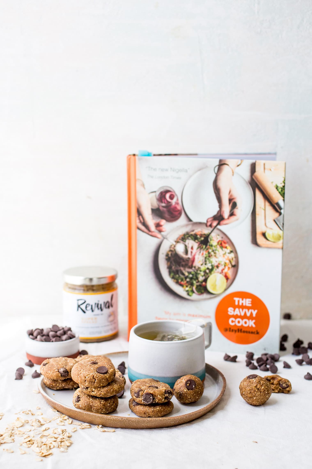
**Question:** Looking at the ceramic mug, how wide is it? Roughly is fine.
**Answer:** 0.09 meters

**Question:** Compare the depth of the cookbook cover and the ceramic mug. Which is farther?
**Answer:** the cookbook cover

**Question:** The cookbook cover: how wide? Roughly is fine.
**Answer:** 0.21 meters

